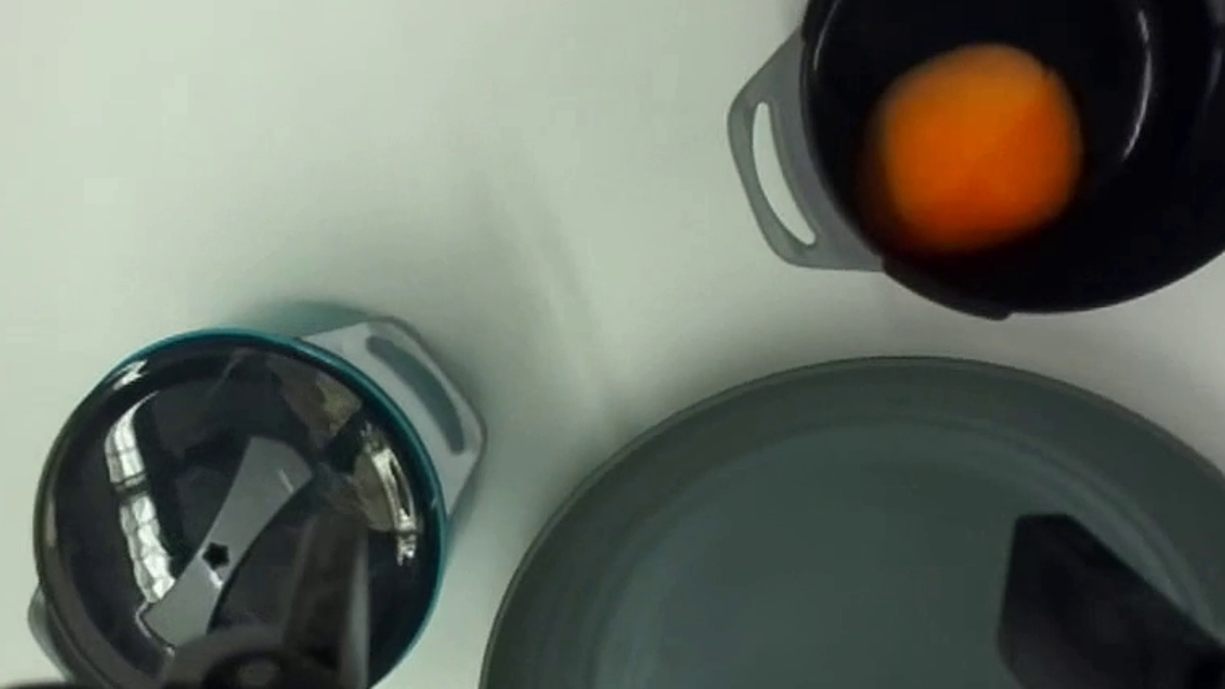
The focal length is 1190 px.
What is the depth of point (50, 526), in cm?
34.0
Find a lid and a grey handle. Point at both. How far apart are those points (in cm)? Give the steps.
Lid: at (233, 443), depth ≈ 32.3 cm
Grey handle: at (837, 249), depth ≈ 30.0 cm
Offset across the image ≈ 16.5 cm
Depth offset = 32.3 - 30.0 = 2.3 cm
Distance = √(offset across the image² + depth offset²) = √(16.5² + 2.3²) = 16.7 cm
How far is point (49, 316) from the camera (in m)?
0.417
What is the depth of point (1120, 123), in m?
0.334
